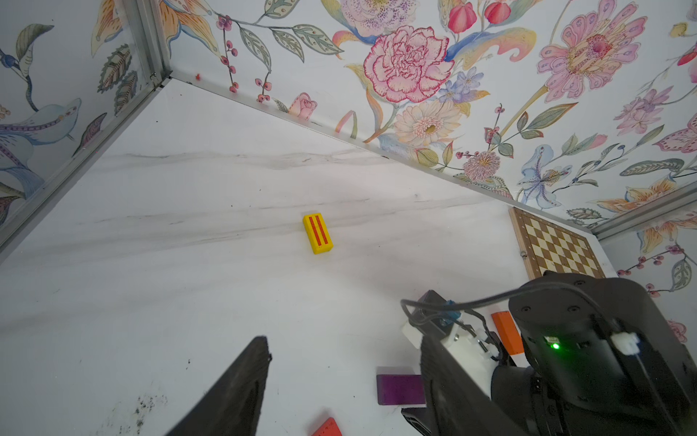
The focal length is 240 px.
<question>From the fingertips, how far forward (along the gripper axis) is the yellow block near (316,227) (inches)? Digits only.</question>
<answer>10.2</answer>
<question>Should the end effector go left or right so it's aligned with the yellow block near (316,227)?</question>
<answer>left</answer>
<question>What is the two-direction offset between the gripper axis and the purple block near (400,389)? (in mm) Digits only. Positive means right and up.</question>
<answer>[67, -224]</answer>
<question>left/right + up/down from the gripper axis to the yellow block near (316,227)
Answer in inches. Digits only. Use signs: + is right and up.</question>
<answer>[-1.8, -3.9]</answer>
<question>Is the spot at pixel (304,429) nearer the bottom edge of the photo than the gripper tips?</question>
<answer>yes</answer>
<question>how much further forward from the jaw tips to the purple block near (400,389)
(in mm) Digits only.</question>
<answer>110</answer>
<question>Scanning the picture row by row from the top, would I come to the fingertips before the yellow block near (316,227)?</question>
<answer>no</answer>
